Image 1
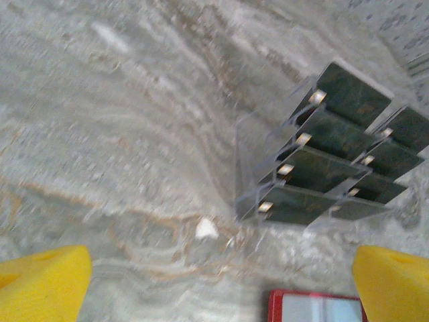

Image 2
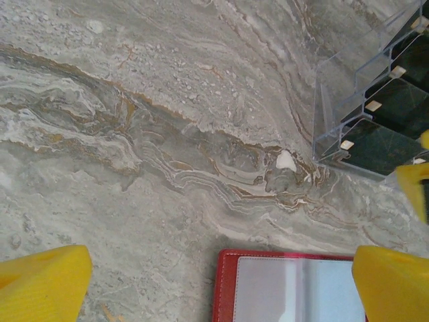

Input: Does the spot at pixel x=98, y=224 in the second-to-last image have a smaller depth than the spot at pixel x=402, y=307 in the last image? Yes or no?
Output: No.
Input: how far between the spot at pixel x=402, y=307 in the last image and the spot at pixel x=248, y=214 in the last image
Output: 0.139 m.
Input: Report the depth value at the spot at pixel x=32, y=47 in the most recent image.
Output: 0.165 m.
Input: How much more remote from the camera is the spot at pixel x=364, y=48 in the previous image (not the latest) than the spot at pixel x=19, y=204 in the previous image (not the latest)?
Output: 0.356 m.
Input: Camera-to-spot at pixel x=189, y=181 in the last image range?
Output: 0.191 m.
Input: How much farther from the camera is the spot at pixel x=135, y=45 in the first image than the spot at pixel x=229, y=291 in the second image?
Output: 0.055 m.
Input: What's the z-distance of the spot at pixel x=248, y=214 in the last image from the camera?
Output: 0.206 m.
